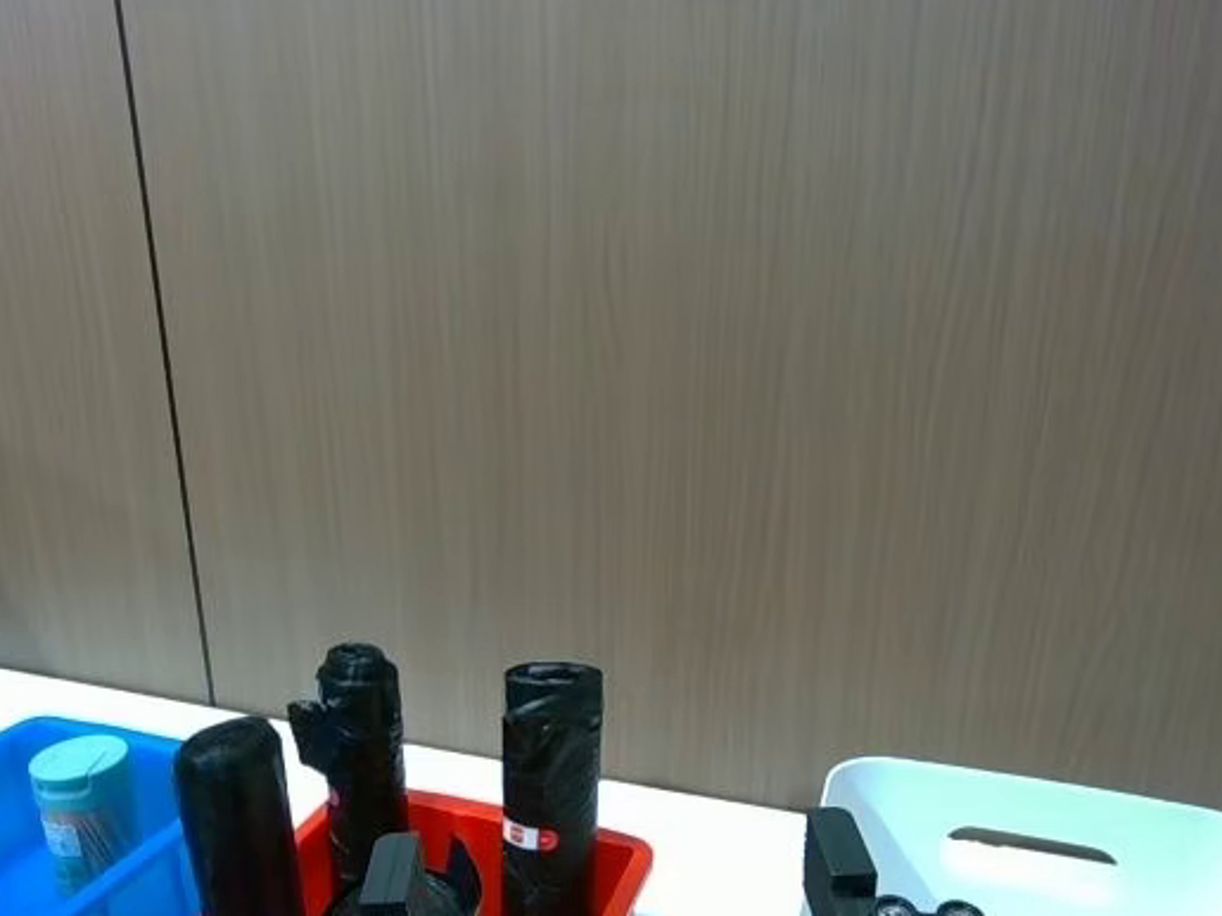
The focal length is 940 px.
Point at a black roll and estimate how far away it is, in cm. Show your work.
Pixel: (554, 720)
Endpoints: (505, 833), (595, 834)
Size in the image = sqrt((595 - 505)^2 + (834 - 833)^2) = 90 px
Actual size: about 4.2 cm
Depth = focal length * actual size / size in the image = 940 * 4.2 / 90 = 43.9 cm
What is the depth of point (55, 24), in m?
0.602
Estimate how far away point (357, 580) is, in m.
0.666
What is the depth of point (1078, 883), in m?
0.431
